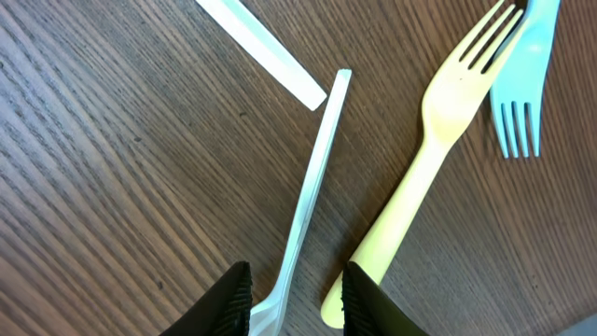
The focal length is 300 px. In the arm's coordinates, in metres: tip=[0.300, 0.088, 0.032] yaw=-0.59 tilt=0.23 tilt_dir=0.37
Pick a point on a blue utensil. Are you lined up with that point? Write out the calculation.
Blue utensil: pixel (517, 89)
Spot straight below the gripper: (284, 216)
Gap right in the picture ~ 0.101 m
Gap up in the picture ~ 0.057 m
Picture right, in the arm's axes = (cos(yaw), sin(yaw)) = (cos(-0.59), sin(-0.59)) = (0.831, -0.556)
Picture up, in the arm's axes = (-sin(yaw), cos(yaw)) = (0.556, 0.831)
Move = gap right * picture right + gap up * picture up = 0.101 * (0.831, -0.556) + 0.057 * (0.556, 0.831) = (0.116, -0.009) m
Goal = tip + move = (0.300, 0.088) + (0.116, -0.009) = (0.416, 0.079) m
Length of the move = sqrt(0.116**2 + (-0.009)**2) = 0.116 m
Lined up (within 0.02 m)? 0.116 >= 0.02, so no
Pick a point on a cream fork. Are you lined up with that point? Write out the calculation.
Cream fork: pixel (461, 84)
Spot straight below the gripper: (284, 216)
Gap right in the picture ~ 0.075 m
Gap up in the picture ~ 0.059 m
Picture right, in the arm's axes = (cos(yaw), sin(yaw)) = (cos(-0.59), sin(-0.59)) = (0.831, -0.556)
Picture up, in the arm's axes = (-sin(yaw), cos(yaw)) = (0.556, 0.831)
Move = gap right * picture right + gap up * picture up = 0.075 * (0.831, -0.556) + 0.059 * (0.556, 0.831) = (0.095, 0.007) m
Goal = tip + move = (0.300, 0.088) + (0.095, 0.007) = (0.395, 0.095) m
Length of the move = sqrt(0.095**2 + 0.007**2) = 0.095 m
Lined up (within 0.02 m)? 0.095 >= 0.02, so no
